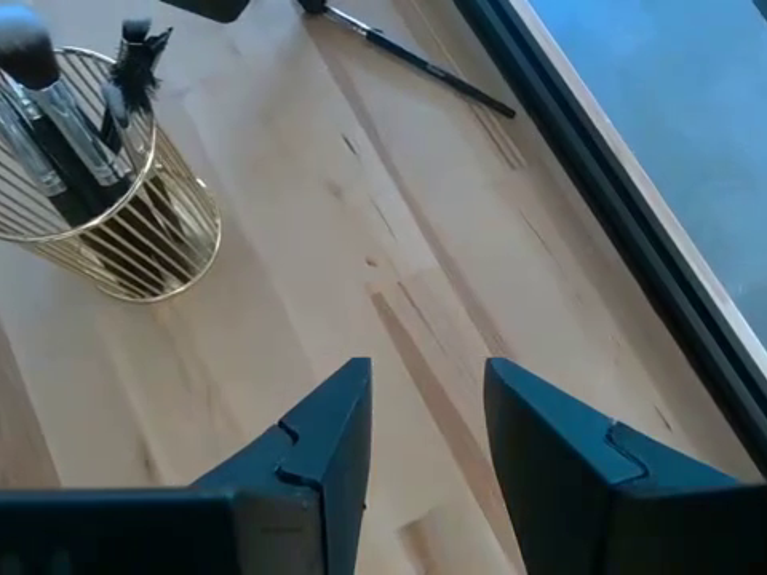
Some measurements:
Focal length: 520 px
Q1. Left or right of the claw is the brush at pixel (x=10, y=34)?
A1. left

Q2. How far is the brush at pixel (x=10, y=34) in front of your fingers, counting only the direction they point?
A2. 0.098 meters

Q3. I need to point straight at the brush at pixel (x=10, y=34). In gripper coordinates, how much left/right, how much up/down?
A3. left 0.137 meters, up 0.075 meters

